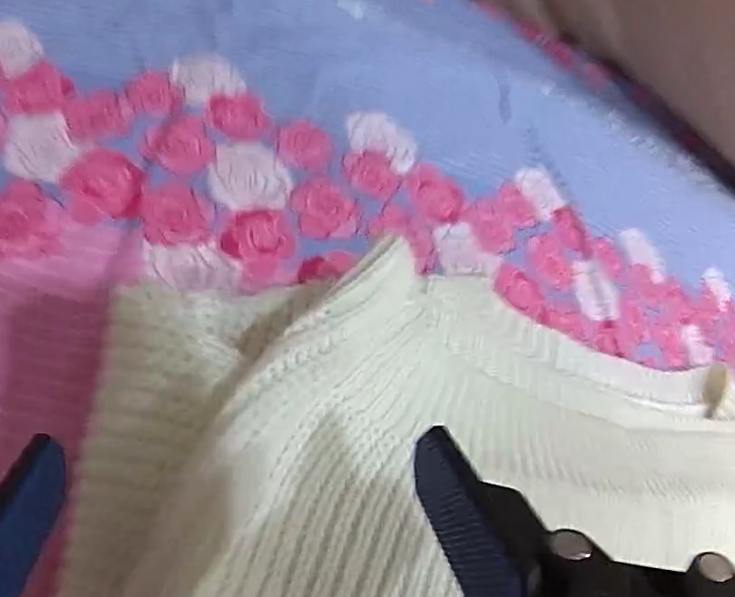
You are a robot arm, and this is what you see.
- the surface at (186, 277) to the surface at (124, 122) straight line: 8.5 centimeters.
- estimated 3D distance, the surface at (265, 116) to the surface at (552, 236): 17.7 centimeters.
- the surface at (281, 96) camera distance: 27.3 centimeters.
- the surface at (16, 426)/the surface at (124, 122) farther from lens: The surface at (124, 122).
